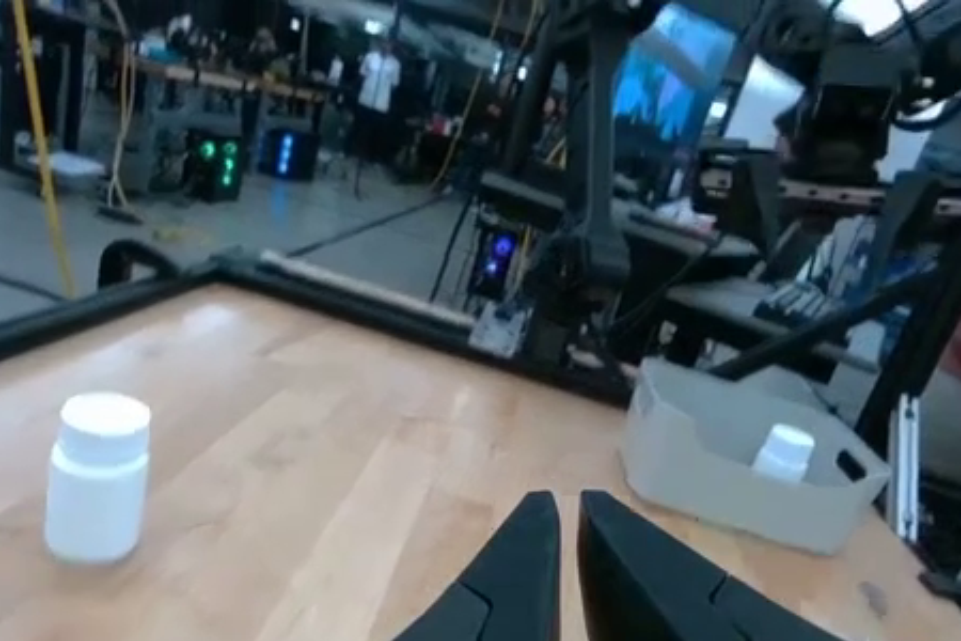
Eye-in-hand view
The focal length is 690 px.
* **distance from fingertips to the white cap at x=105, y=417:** 269 millimetres.
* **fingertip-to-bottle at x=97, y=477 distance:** 269 millimetres.
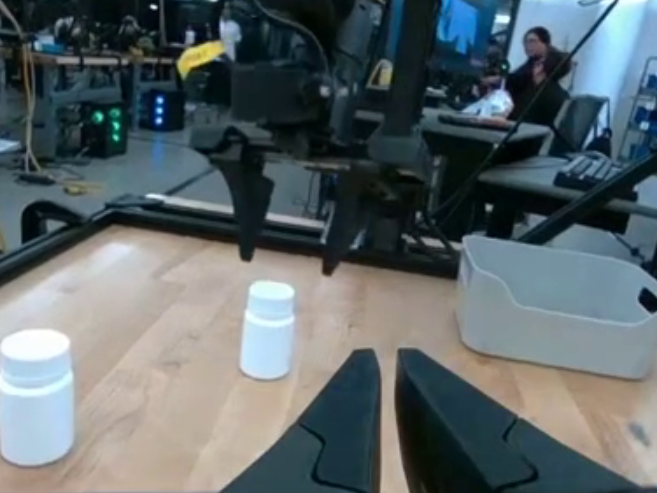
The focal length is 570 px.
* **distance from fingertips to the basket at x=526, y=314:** 442 millimetres.
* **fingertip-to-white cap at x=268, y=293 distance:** 326 millimetres.
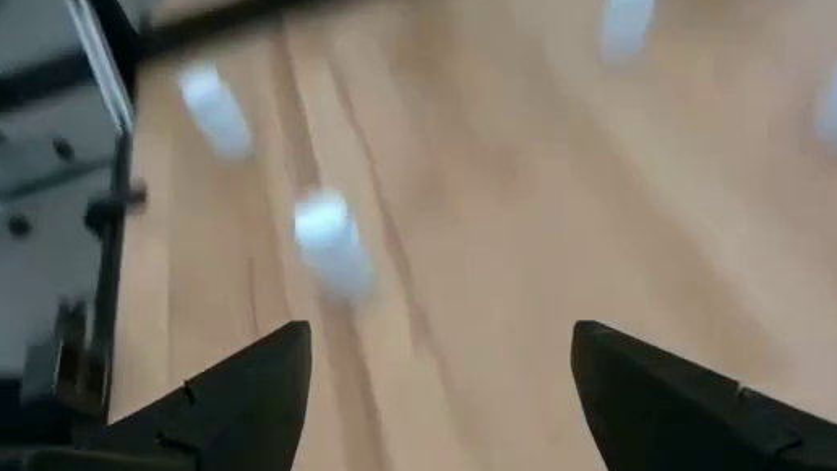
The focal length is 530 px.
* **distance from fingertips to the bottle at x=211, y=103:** 406 millimetres.
